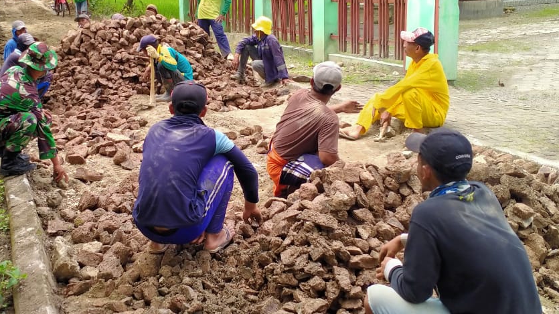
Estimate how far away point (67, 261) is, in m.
3.766
